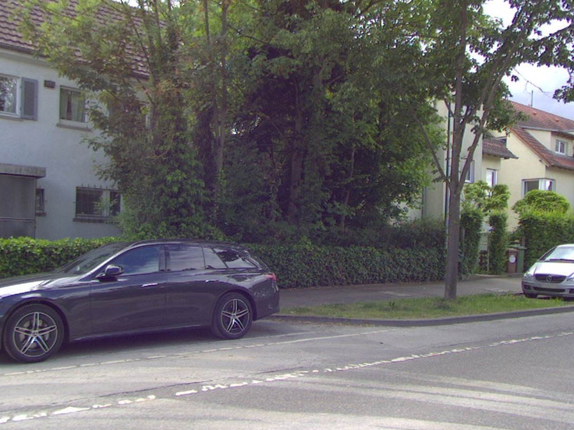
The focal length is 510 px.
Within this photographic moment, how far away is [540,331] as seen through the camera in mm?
9018

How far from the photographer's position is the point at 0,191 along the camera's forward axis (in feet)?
43.6

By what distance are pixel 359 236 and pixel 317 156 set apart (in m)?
2.66

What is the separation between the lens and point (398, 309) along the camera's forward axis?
10301 mm

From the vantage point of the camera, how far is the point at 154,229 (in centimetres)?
1167

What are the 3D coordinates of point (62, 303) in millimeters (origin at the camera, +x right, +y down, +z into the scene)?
(-2815, 1068, 6140)

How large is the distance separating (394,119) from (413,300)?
423cm

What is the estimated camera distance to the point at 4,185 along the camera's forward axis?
1410 cm

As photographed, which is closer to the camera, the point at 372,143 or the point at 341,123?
the point at 341,123

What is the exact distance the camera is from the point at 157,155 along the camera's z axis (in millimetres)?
12455

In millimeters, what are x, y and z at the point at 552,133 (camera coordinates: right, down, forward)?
(16456, -4874, 34836)

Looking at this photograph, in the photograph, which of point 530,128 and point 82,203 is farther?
point 530,128

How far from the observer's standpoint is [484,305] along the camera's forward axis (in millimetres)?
11427

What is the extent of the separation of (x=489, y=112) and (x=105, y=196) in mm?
11493

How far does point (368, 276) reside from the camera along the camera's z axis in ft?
53.2

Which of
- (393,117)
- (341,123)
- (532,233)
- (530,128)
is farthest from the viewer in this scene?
(530,128)

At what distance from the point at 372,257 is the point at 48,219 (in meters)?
10.1

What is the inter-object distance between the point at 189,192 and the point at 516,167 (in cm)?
2757

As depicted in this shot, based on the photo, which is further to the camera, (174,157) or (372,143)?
(372,143)

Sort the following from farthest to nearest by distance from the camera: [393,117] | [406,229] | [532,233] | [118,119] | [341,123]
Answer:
[532,233] → [406,229] → [341,123] → [393,117] → [118,119]

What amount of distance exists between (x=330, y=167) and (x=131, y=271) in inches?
392

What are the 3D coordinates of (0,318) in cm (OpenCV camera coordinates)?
(-342, 119, 576)

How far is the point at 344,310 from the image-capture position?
10.0 metres
